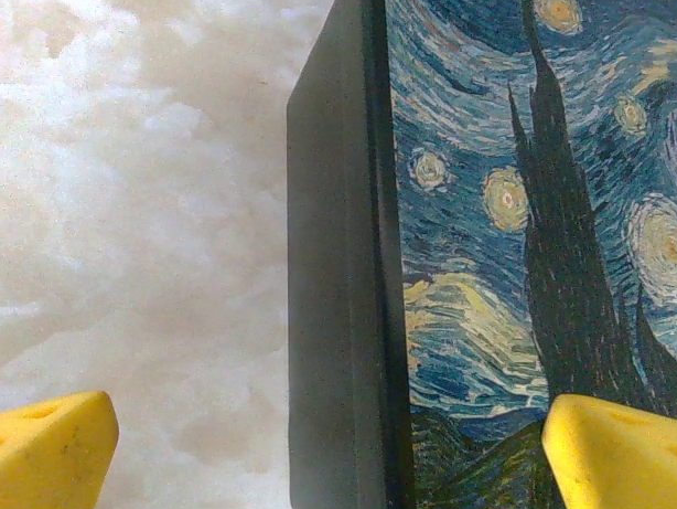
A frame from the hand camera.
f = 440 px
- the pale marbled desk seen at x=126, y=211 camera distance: 15.3 centimeters
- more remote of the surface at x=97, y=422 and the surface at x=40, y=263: the surface at x=40, y=263
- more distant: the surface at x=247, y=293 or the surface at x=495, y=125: the surface at x=247, y=293
